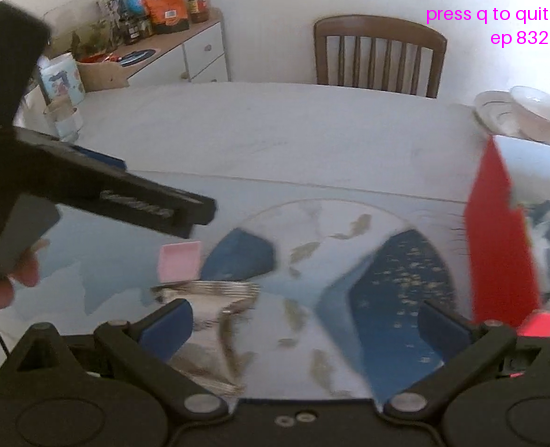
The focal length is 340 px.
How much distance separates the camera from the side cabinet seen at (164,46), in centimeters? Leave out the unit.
87
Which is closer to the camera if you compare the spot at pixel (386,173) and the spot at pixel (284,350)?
spot at pixel (284,350)
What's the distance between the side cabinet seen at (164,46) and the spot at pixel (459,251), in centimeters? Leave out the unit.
93
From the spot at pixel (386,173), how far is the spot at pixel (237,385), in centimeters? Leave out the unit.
29
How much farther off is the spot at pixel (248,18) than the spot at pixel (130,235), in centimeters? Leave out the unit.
73
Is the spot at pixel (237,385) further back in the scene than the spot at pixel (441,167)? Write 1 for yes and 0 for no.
0
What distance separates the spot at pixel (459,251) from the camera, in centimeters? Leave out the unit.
30
